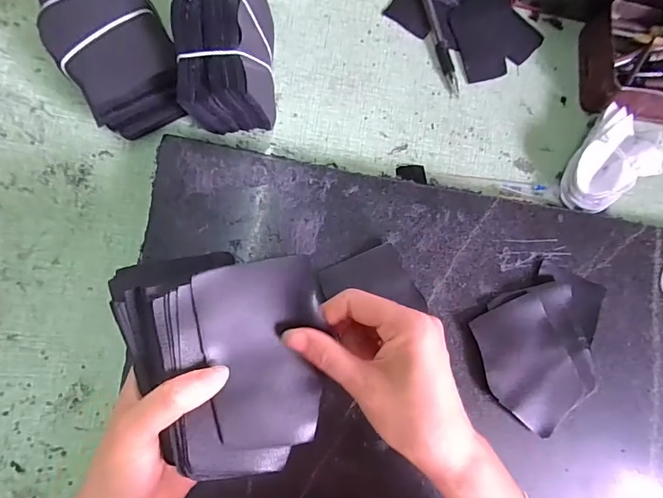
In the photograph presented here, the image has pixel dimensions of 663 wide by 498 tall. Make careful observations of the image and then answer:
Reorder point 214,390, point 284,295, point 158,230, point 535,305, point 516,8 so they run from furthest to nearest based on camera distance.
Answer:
point 516,8
point 535,305
point 158,230
point 284,295
point 214,390

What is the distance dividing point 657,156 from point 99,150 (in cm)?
50.5

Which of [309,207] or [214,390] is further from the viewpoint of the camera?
[309,207]

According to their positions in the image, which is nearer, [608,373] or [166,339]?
[166,339]

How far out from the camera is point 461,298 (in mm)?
361

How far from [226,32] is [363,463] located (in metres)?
0.34

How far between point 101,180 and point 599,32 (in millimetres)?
490

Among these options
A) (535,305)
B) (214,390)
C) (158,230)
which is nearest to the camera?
(214,390)

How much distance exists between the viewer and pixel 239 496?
0.31m

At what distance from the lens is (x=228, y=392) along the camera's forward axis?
24.1cm

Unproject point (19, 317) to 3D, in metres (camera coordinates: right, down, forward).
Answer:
(-0.239, 0.054, 0.326)

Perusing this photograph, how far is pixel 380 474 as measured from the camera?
0.33 metres

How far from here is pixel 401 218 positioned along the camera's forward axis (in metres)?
0.36

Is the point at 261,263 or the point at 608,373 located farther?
the point at 608,373

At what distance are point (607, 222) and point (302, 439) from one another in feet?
1.15

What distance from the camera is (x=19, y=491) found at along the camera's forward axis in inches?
12.15

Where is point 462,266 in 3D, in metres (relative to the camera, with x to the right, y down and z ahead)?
(0.116, 0.016, 0.366)

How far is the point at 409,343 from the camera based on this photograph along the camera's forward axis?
0.23 meters

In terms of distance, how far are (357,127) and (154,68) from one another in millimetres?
172

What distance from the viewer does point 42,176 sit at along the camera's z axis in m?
0.34

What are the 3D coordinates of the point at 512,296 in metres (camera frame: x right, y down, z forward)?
(0.160, 0.043, 0.364)

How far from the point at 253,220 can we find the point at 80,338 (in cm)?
16.3

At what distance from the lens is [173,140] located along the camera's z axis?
1.122 feet
